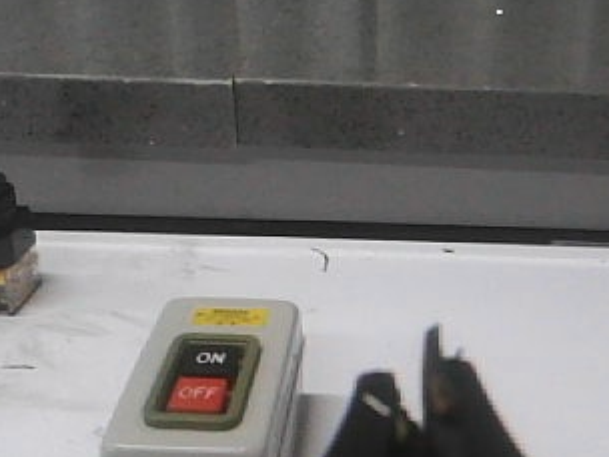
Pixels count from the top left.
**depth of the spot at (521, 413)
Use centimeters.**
42.1cm

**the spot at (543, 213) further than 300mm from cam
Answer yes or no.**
yes

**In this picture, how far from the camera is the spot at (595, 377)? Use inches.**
17.3in

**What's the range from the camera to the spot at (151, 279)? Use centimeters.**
52.9cm

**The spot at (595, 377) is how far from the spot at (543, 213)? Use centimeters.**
13.5cm

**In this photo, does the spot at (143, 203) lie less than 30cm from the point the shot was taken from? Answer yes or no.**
no

